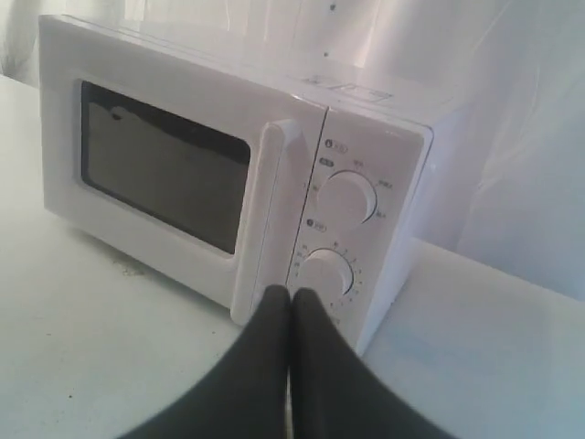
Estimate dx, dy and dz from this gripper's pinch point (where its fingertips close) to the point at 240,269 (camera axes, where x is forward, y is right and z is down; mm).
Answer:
(298, -46, 33)

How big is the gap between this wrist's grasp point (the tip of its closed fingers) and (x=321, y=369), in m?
0.04

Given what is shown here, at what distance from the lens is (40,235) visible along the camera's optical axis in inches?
22.14

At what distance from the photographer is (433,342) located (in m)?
0.50

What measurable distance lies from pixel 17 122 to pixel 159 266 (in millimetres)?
599

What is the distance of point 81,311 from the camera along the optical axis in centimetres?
45.7

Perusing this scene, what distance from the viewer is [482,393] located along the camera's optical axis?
43.8 cm

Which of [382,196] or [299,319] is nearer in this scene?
[299,319]

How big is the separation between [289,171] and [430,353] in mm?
264

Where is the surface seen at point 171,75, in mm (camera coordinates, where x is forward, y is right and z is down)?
(405, -107, -111)

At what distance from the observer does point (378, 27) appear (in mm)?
713

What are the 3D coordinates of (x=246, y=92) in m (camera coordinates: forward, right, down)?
(0.373, -0.037, -0.088)

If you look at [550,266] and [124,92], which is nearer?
[124,92]

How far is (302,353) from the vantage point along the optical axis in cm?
8.8

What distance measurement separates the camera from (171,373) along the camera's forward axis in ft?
1.32

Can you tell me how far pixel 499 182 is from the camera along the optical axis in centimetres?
69.7

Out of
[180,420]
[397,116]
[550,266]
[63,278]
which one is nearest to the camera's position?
[180,420]

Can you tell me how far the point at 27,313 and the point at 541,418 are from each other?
49.6cm

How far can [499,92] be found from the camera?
0.66m

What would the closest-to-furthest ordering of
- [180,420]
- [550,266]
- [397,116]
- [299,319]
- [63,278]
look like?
[180,420] < [299,319] < [397,116] < [63,278] < [550,266]

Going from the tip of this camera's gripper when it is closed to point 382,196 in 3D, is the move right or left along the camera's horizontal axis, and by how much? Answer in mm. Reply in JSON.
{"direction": "right", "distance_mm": 71}

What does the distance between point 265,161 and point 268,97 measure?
5.2cm

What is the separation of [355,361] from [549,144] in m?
0.68

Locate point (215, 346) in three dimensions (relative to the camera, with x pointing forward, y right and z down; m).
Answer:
(0.440, -0.074, 0.143)

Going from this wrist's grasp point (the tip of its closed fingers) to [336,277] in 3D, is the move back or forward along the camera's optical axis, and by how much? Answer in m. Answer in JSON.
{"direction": "forward", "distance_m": 0.255}

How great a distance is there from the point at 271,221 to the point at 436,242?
47.3cm

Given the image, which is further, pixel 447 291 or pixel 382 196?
pixel 447 291
